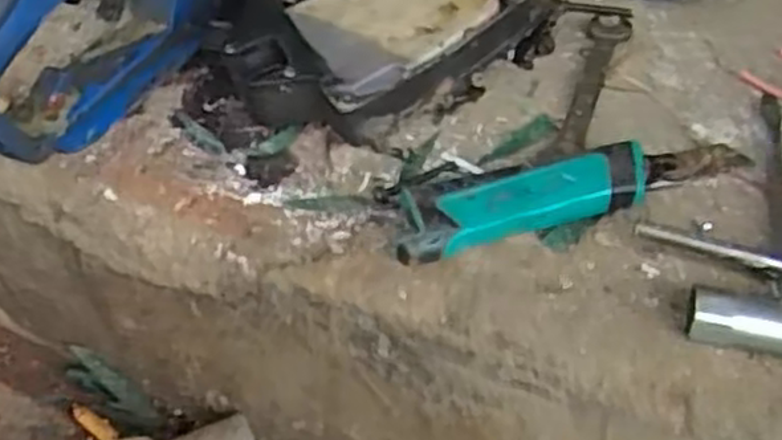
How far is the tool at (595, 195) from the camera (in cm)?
45.2
